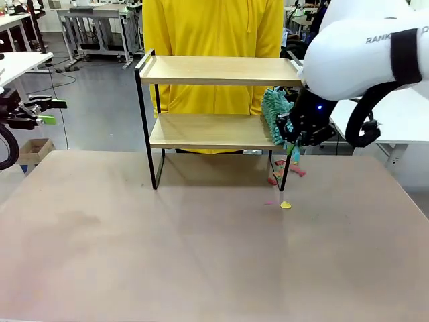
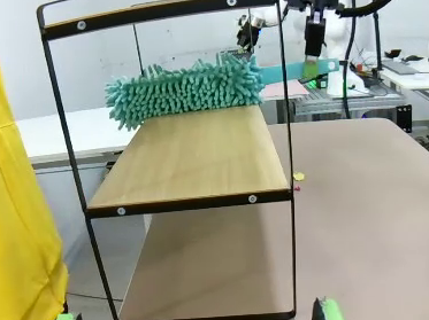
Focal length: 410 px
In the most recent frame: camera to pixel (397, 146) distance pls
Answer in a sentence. The distance between the lens and pixel (397, 146) is 90.9 centimeters.
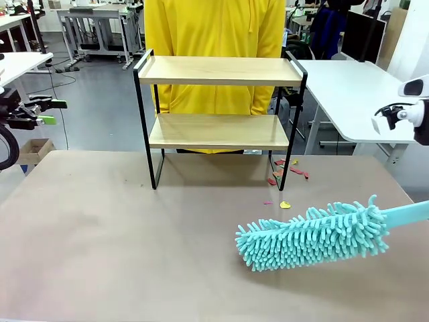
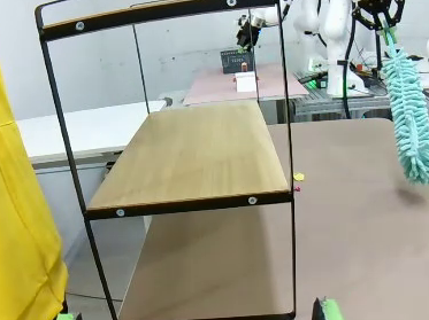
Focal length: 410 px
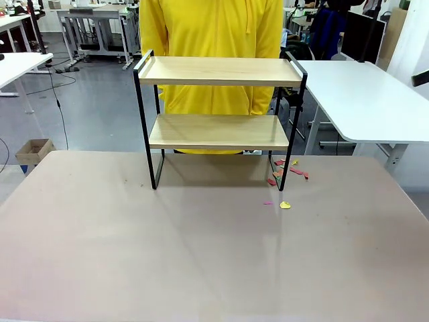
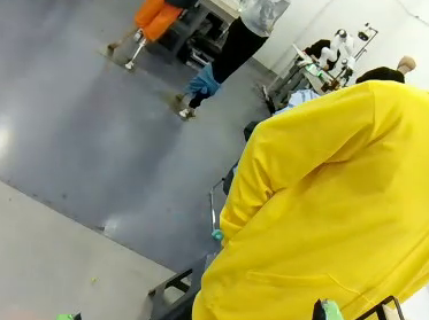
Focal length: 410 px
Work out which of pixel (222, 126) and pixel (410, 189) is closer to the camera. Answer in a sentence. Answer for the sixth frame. When pixel (222, 126) and pixel (410, 189) are compared by distance to the camera, the closer is pixel (410, 189).
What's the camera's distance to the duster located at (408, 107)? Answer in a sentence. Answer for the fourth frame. The z-distance from the camera to the duster located at (408, 107) is 65.5 centimeters.
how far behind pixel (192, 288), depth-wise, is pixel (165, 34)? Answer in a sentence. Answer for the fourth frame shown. Along the viewing axis, pixel (165, 34) lies beyond pixel (192, 288) by 291.1 centimeters.
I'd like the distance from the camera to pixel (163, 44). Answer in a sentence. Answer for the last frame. The camera is separated from pixel (163, 44) by 505.6 centimeters.
